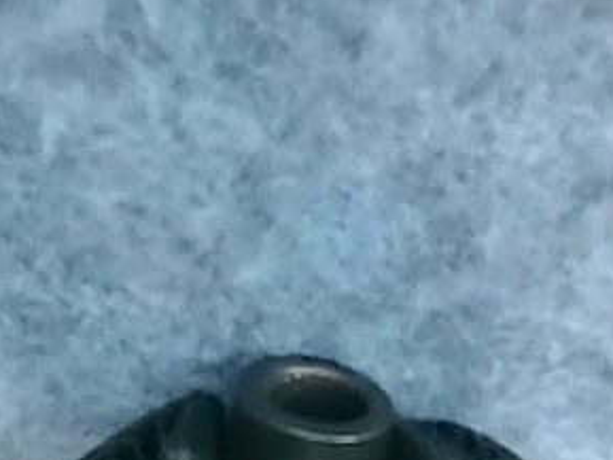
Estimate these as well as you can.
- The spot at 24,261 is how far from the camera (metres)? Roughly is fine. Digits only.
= 0.10
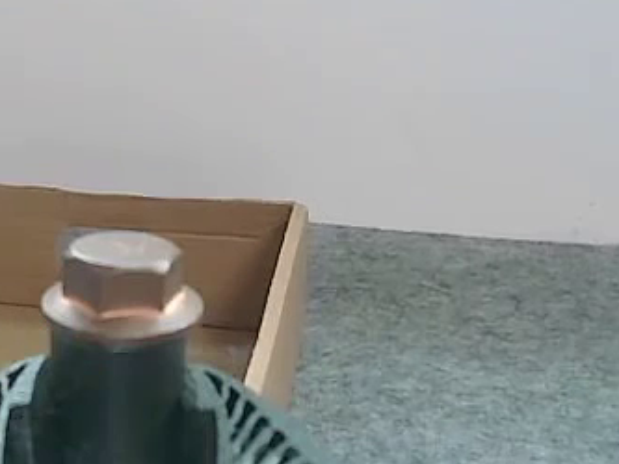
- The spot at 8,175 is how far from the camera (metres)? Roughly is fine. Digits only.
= 0.49
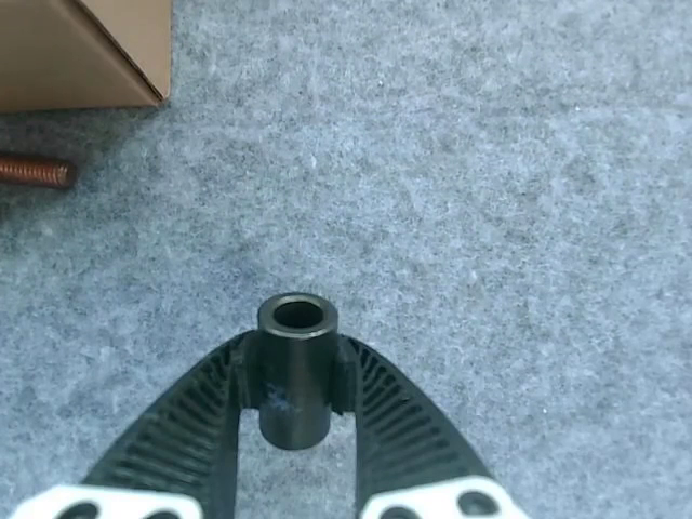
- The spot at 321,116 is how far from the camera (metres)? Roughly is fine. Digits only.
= 0.15
